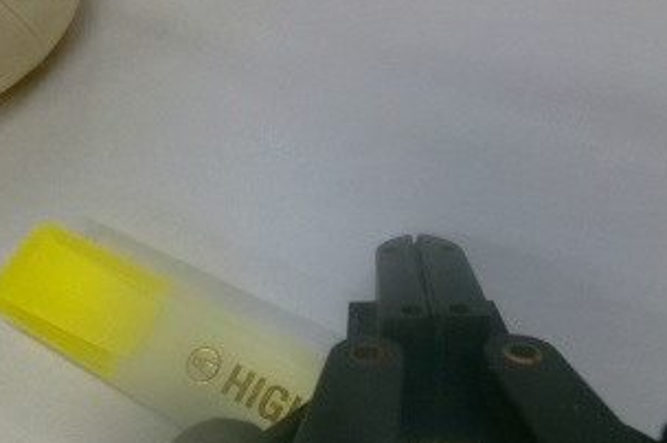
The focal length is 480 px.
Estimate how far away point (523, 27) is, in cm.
14.6
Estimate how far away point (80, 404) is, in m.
0.109
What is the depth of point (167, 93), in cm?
14.3
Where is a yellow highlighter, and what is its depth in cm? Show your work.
Position in the image: (207, 362)
Opposite edges: (126, 391), (172, 284)
Size in the image = √((172 - 126)² + (391 - 284)²) = 116 px
Physical size ≈ 2.4 cm
Distance from the camera = focal length × physical size / size in the image = 480 × 2.4 / 116 = 9.9 cm
